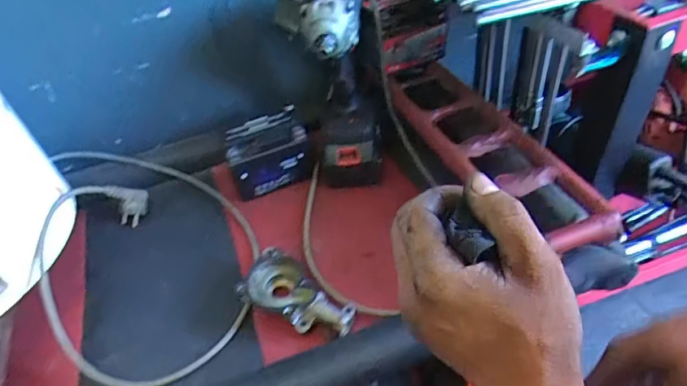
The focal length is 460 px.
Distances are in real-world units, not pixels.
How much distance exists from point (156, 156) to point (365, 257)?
356 mm

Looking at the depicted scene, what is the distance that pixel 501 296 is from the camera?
0.220 metres

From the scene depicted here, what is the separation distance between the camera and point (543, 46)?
1.688ft

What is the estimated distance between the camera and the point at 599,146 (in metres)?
0.544

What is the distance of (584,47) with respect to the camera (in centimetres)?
41.5

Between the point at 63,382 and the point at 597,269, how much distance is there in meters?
0.534

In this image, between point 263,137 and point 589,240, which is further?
point 263,137

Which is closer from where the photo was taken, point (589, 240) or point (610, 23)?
point (589, 240)

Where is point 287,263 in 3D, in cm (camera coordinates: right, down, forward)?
(-6.2, 7.8, 50.2)

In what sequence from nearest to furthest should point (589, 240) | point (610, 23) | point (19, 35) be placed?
point (589, 240) → point (610, 23) → point (19, 35)

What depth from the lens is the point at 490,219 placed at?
0.774 feet

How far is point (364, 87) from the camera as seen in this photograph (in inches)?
23.44

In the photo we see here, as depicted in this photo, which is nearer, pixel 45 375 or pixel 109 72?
pixel 45 375

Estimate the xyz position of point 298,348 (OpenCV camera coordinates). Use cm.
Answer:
(-4.5, 15.4, 45.3)

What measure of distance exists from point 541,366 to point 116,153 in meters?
0.614

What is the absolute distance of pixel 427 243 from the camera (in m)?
0.235

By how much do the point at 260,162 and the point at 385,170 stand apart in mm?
164

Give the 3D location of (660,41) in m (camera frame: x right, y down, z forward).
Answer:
(0.290, -0.138, 0.416)

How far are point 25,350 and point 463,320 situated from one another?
0.461 m

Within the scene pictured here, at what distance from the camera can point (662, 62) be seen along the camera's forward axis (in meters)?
0.433

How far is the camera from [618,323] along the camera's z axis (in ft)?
2.700

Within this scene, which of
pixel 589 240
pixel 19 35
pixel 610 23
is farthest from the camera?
pixel 19 35

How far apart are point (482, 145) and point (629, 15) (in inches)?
7.63
